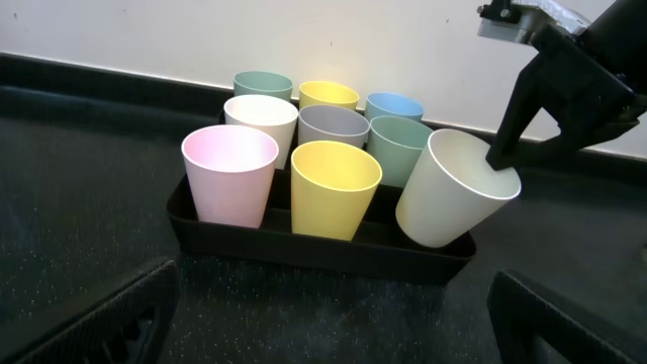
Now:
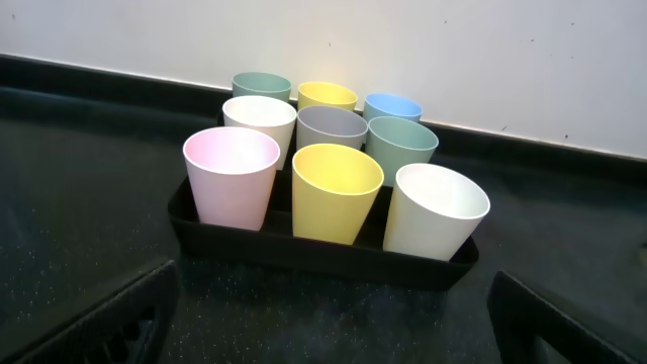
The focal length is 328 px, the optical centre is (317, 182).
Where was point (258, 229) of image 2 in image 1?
[257, 226]
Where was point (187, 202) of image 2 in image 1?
[186, 201]
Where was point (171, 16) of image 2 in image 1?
[172, 15]
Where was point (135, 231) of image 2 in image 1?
[136, 229]
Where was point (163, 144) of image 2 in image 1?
[164, 142]
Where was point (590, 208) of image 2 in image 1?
[593, 208]
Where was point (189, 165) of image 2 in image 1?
[188, 163]
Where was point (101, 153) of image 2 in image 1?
[102, 152]
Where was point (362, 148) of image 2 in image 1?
[363, 147]
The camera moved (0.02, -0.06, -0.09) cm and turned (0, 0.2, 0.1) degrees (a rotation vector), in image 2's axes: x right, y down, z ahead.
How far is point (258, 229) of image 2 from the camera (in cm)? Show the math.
Match in image 1: (257, 226)
Lens distortion: small
Corrected for the turn = (257, 226) rotated by (0, -0.2, -0.1) degrees = (256, 226)
Disparity in y = 226 − 229 = -3 px, too small to triangulate
Depth by eye ≈ 31.6 cm
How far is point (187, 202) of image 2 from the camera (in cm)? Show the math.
Match in image 1: (186, 201)
Lens distortion: small
Corrected for the turn = (186, 201) rotated by (0, -0.2, -0.1) degrees = (185, 201)
Disparity in x = 185 − 187 = -2 px, too small to triangulate
Depth by eye ≈ 30.5 cm
